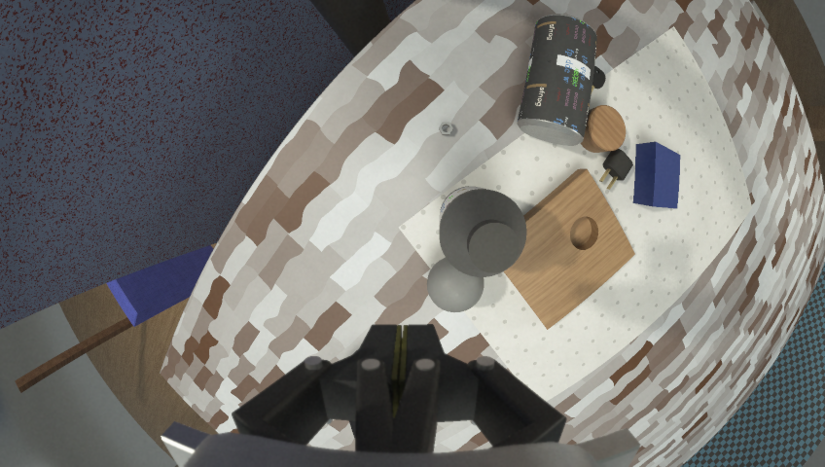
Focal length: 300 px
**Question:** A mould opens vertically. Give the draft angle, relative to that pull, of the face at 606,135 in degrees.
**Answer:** 90

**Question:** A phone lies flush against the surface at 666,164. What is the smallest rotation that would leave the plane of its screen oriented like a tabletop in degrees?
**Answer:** 25

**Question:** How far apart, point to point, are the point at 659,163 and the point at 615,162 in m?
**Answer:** 0.057

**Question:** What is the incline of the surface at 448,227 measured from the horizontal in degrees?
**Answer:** 55

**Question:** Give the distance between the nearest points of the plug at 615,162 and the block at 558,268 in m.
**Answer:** 0.011

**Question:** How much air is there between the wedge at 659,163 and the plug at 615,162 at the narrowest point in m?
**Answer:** 0.017

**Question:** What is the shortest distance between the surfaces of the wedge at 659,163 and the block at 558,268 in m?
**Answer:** 0.040

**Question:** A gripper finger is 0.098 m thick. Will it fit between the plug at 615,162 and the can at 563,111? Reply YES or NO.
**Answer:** NO

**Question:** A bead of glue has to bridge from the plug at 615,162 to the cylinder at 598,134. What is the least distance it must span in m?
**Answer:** 0.004

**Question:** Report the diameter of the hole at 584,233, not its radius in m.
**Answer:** 0.035

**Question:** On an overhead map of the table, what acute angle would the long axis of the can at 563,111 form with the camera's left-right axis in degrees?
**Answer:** 76

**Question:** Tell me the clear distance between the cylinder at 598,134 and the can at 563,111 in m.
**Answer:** 0.006

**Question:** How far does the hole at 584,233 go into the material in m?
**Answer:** 0.017

